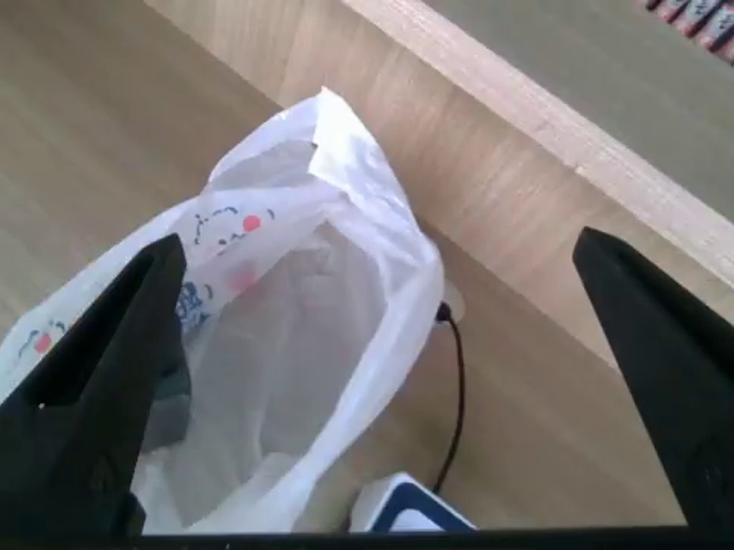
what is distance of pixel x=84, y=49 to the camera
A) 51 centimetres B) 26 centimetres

A)

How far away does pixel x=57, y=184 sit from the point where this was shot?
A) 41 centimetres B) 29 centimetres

A)

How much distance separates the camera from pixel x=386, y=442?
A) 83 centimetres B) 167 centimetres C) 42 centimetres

C)

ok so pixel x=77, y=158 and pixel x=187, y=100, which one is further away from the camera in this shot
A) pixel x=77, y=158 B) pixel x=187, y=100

B)

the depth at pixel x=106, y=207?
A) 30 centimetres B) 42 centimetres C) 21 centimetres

B)

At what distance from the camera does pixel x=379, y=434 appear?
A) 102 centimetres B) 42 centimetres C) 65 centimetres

B)

